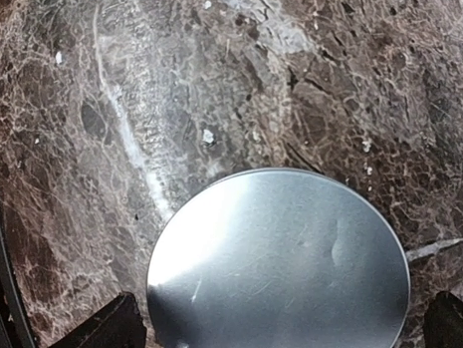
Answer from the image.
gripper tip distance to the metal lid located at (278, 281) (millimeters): 11
